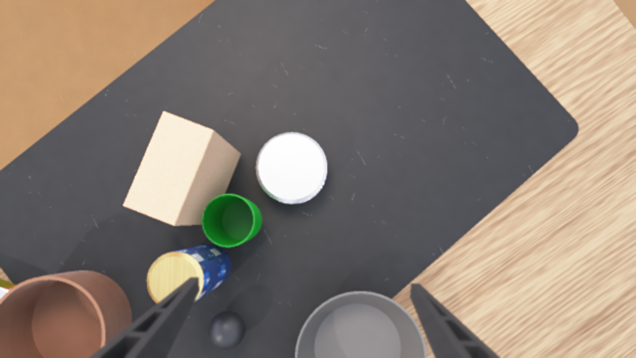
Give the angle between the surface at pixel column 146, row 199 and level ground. Approx. 0°
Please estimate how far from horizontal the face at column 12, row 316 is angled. Approx. 88°
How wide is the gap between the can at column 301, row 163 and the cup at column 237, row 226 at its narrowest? Approx. 2.0 cm
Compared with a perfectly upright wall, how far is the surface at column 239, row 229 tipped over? Approx. 90°
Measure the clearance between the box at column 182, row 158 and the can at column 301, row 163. Approx. 2.7 cm
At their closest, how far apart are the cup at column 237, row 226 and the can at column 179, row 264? Approx. 1.3 cm
